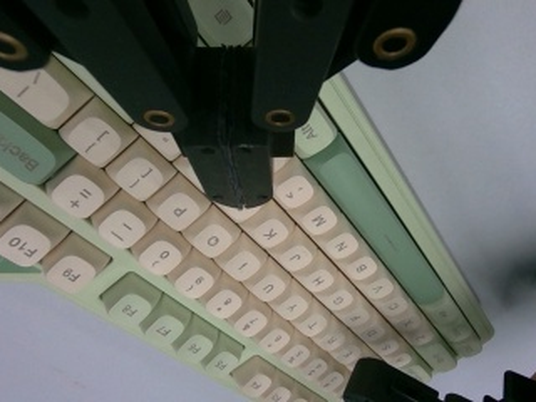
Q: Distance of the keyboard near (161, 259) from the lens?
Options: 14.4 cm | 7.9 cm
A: 14.4 cm
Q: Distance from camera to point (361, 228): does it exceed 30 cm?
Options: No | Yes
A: No
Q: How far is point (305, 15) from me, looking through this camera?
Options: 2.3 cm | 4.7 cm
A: 4.7 cm
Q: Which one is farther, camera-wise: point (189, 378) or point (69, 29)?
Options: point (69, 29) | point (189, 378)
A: point (189, 378)
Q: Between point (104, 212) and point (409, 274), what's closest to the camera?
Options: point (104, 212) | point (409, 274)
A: point (104, 212)
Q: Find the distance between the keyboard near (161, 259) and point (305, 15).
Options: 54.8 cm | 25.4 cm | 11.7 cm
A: 11.7 cm
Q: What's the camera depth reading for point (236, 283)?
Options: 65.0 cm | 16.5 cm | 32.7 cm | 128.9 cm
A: 16.5 cm
